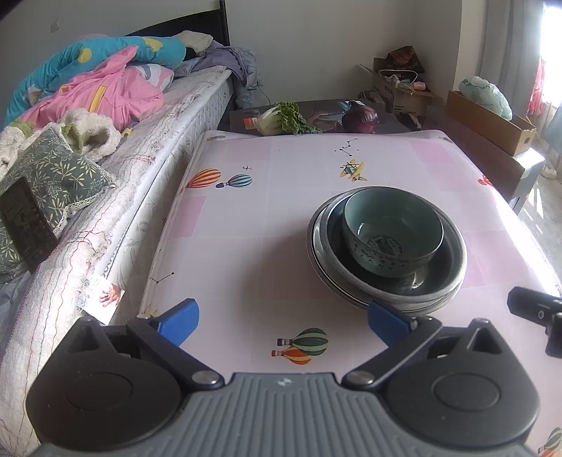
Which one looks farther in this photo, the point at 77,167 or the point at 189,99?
the point at 189,99

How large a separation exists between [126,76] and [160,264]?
2.530 feet

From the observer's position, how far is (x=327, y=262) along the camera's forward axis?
0.260 metres

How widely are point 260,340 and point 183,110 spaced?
723 mm

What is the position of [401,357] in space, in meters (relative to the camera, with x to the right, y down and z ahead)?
(0.035, 0.035, 0.067)

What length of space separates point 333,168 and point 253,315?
1.021 ft

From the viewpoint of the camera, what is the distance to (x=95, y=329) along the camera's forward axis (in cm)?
7.2

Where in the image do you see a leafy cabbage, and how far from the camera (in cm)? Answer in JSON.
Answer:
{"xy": [281, 120], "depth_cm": 62.4}

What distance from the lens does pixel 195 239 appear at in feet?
1.189

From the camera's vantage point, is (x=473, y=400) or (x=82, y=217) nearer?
(x=473, y=400)

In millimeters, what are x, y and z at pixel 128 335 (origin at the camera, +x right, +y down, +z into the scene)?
(-57, 35, 80)

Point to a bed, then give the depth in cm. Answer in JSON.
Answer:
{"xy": [148, 116], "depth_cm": 68.5}

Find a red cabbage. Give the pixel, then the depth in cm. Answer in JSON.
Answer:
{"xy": [360, 118], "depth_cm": 62.0}

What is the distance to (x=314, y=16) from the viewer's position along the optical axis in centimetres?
129.1

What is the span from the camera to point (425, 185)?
42.3cm

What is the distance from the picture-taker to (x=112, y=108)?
55.9 centimetres

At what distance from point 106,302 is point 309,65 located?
6.181 ft

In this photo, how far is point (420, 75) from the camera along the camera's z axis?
1.329 meters

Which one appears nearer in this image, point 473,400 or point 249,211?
point 473,400

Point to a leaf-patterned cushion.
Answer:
(53,172)

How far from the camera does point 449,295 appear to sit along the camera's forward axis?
0.766 feet
